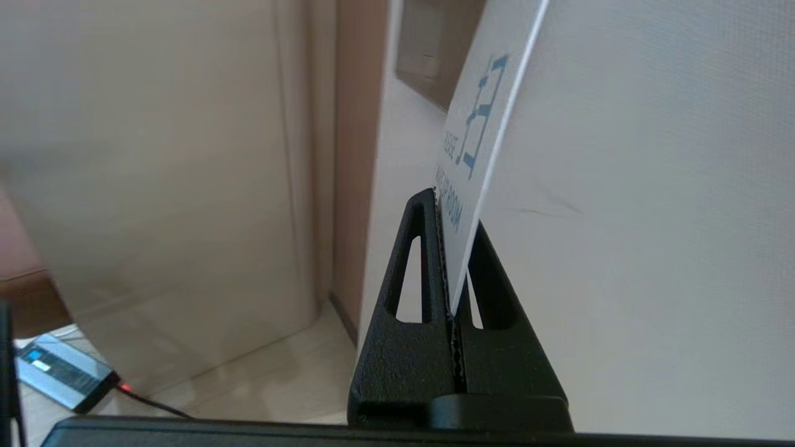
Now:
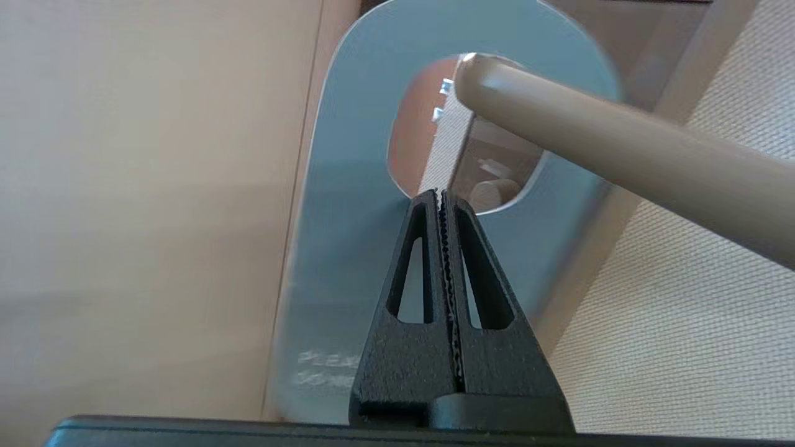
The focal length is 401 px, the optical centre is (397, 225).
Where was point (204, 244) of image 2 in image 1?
[200, 90]
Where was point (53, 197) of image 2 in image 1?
[45, 50]
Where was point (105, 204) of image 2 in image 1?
[95, 54]
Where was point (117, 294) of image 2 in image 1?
[136, 146]
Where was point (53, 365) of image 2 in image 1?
[105, 213]
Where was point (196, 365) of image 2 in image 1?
[225, 210]
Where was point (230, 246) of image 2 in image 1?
[224, 91]
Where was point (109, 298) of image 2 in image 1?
[131, 150]
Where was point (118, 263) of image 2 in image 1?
[127, 115]
